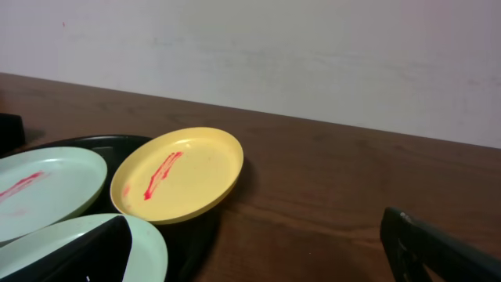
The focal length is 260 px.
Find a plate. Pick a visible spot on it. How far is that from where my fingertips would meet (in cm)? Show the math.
Where the fingertips would meet: pixel (247, 233), depth ≈ 9.5 cm
Plate: pixel (174, 177), depth ≈ 36.2 cm
Forward = object depth - fingertip depth = 36.2 - 9.5 = 26.7 cm
Right of the fingertips ≈ -10.4 cm
Down from the fingertips ≈ 1.9 cm
Distance = √(forward² + right² + down²) = √(26.7² + (-10.4)² + 1.9²) = 28.7 cm
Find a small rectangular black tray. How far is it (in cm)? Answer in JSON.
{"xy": [189, 235], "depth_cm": 29.7}
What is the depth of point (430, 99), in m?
0.523
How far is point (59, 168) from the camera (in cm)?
38.7
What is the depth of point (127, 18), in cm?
61.0
